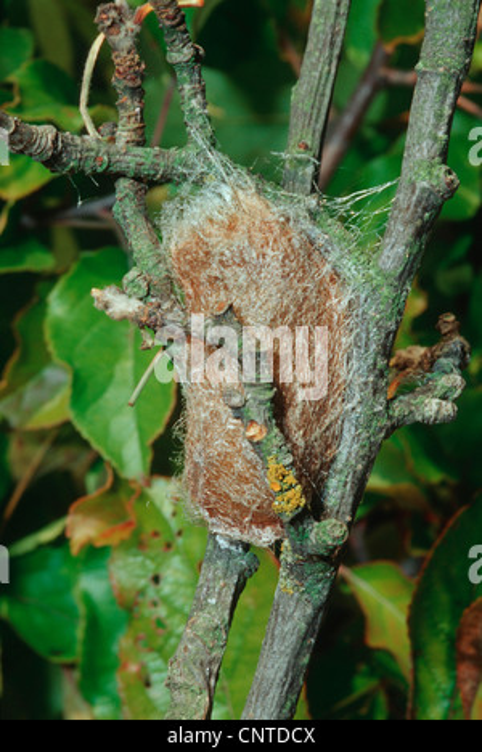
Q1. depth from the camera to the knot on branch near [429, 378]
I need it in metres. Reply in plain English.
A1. In camera coordinates, the knot on branch near [429, 378] has a depth of 0.124m.

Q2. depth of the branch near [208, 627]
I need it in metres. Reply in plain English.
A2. In camera coordinates, the branch near [208, 627] has a depth of 0.117m.

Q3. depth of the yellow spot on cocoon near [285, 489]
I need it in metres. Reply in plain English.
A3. In camera coordinates, the yellow spot on cocoon near [285, 489] has a depth of 0.109m.

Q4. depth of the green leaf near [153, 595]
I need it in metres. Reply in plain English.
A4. In camera coordinates, the green leaf near [153, 595] has a depth of 0.159m.

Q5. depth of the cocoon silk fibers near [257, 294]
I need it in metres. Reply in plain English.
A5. In camera coordinates, the cocoon silk fibers near [257, 294] have a depth of 0.117m.

